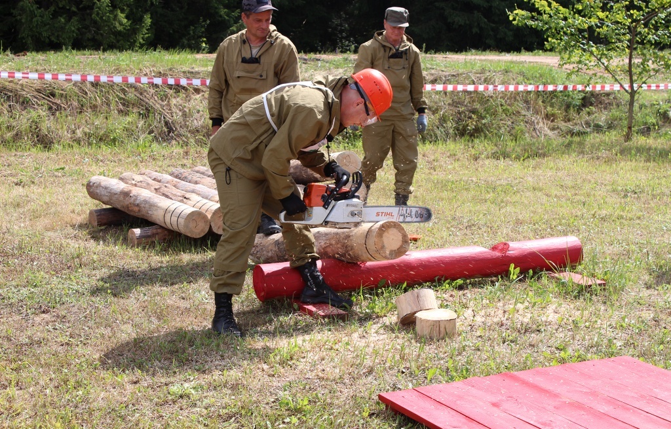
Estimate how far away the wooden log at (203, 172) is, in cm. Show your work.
Edge pixels: (191, 169), (213, 177)
True size: about 29.9 cm
Apparent size = sqrt((213 - 191)^2 + (177 - 169)^2) = 23 px
Focal length: about 690 px
Distance = focal length * true size / apparent size = 690 * 29.9 / 23 = 897.0 cm
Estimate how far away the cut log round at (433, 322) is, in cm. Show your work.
Edge pixels: (415, 323), (456, 323)
True size: about 27.4 cm
Apparent size = 456 - 415 = 41 px
Distance = focal length * true size / apparent size = 690 * 27.4 / 41 = 461.1 cm
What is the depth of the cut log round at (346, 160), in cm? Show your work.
Edge pixels: (335, 152), (359, 170)
True size: about 33.7 cm
Apparent size = sqrt((359 - 335)^2 + (170 - 152)^2) = 30 px
Distance = focal length * true size / apparent size = 690 * 33.7 / 30 = 775.1 cm
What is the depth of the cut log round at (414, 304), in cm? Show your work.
Edge pixels: (397, 310), (436, 301)
True size: about 28.1 cm
Apparent size = sqrt((436 - 397)^2 + (310 - 301)^2) = 40 px
Distance = focal length * true size / apparent size = 690 * 28.1 / 40 = 484.7 cm
